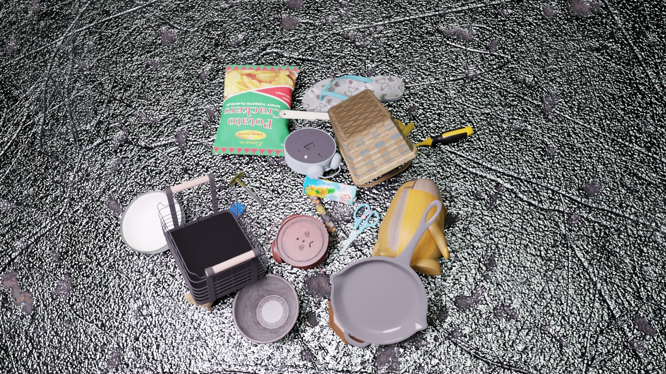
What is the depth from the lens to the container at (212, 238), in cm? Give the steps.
Edge pixels: (169, 187), (210, 309)
Actual size parallel to the image plane ≈ 27.2 cm
Apparent size = √((210 − 169)² + (309 − 187)²) = 129 px
Focal length ≈ 480 px
Depth = focal length × actual size ÷ apparent size = 480 × 27.2 ÷ 129 = 101.2 cm
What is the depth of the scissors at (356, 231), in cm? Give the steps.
Edge pixels: (338, 253), (379, 216)
Actual size parallel to the image plane ≈ 12.7 cm
Apparent size = √((379 − 338)² + (253 − 216)²) = 55 px
Depth = focal length × actual size ÷ apparent size = 480 × 12.7 ÷ 55 = 110.8 cm
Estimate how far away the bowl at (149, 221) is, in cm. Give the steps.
Edge pixels: (120, 222), (184, 222)
Actual size parallel to the image plane ≈ 15.4 cm
Apparent size = 184 − 120 = 64 px
Depth = focal length × actual size ÷ apparent size = 480 × 15.4 ÷ 64 = 115.5 cm
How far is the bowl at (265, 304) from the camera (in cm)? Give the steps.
Edge pixels: (266, 274), (266, 343)
Actual size parallel to the image plane ≈ 15.0 cm
Apparent size = 343 − 274 = 69 px
Depth = focal length × actual size ÷ apparent size = 480 × 15.0 ÷ 69 = 104.3 cm
